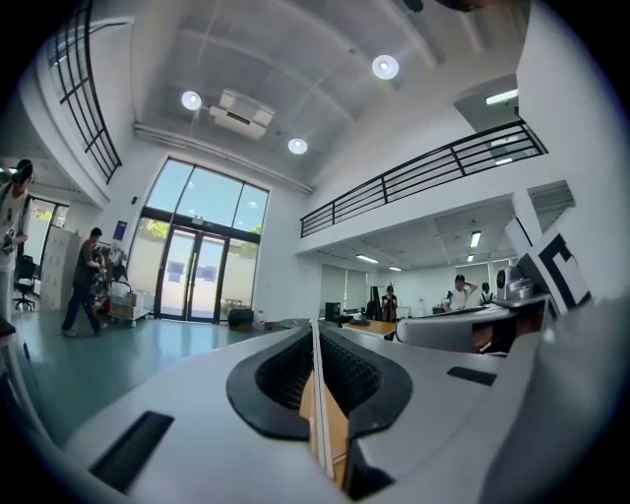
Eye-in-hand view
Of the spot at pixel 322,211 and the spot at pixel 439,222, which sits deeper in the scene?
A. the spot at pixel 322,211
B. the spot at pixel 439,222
A
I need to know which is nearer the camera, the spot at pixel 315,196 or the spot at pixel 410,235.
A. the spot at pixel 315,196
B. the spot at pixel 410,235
B
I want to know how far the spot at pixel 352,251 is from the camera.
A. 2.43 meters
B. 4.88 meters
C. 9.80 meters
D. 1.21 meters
B
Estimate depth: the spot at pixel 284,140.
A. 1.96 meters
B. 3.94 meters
B
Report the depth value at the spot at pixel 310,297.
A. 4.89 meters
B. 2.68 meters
A
